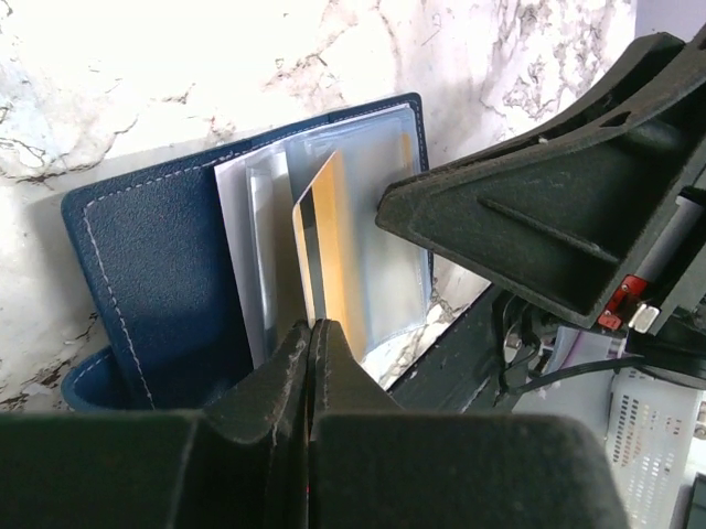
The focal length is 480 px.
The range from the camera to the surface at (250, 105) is 5.9 in.
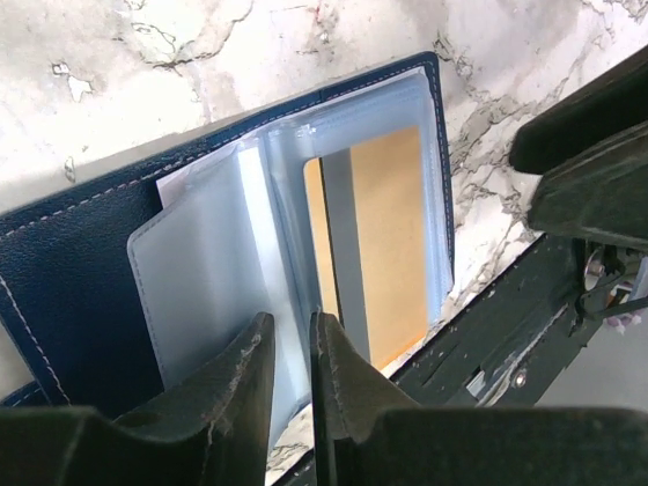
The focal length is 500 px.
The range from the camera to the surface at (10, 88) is 4.0 in.
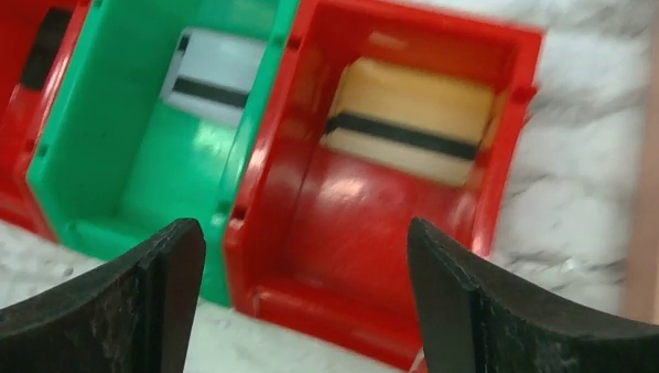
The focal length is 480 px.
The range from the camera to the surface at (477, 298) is 3.3 in.
